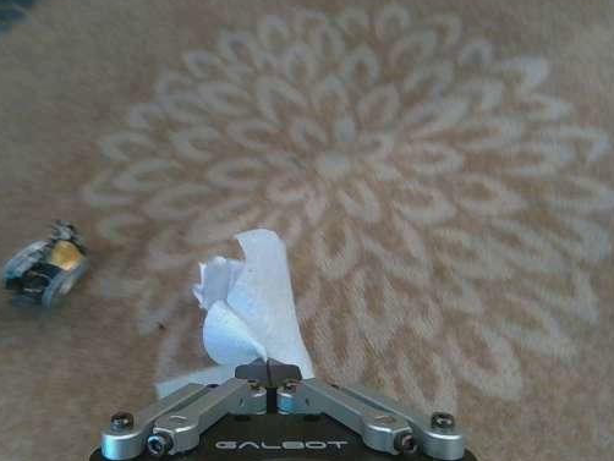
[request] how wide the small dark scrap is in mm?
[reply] roughly 65mm
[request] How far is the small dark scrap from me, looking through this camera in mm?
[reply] Around 352mm.
